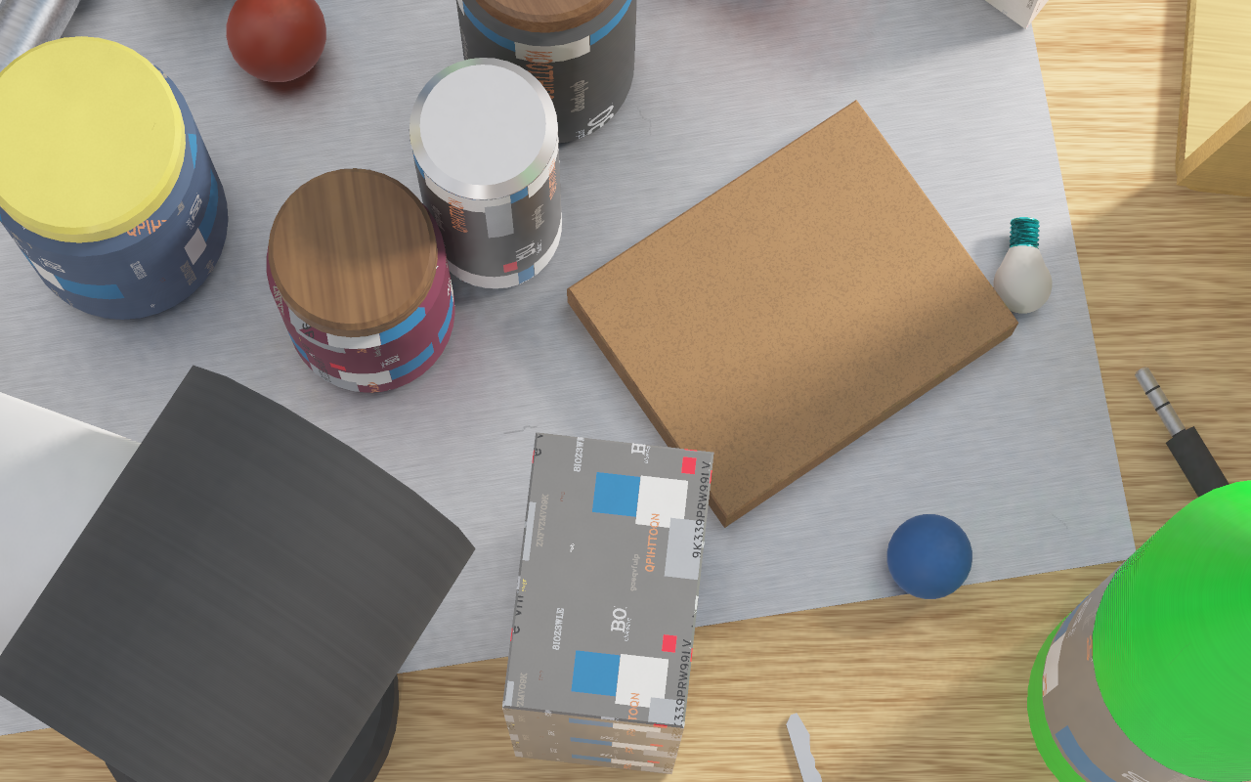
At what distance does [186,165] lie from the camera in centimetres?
108.6

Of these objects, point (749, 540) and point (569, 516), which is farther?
point (749, 540)

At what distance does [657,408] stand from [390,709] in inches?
6.11

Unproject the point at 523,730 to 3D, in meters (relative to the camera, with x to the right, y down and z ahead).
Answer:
(-0.036, 0.119, 1.045)

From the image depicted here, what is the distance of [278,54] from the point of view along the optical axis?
1.168 metres

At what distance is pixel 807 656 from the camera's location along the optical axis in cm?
115.3

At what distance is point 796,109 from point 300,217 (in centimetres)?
22.6

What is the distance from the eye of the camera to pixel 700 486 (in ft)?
3.273

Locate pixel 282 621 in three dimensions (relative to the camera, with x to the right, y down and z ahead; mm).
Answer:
(-82, 55, 712)

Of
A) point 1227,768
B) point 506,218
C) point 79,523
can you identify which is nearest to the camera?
point 79,523

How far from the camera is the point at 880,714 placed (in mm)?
1148

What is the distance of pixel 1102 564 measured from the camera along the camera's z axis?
45.74 inches

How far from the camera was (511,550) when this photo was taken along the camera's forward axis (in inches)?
45.67

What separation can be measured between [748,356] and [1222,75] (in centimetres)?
22.6

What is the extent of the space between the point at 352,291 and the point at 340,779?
183mm

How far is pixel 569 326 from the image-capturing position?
46.45 inches

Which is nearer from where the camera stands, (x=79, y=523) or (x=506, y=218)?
(x=79, y=523)
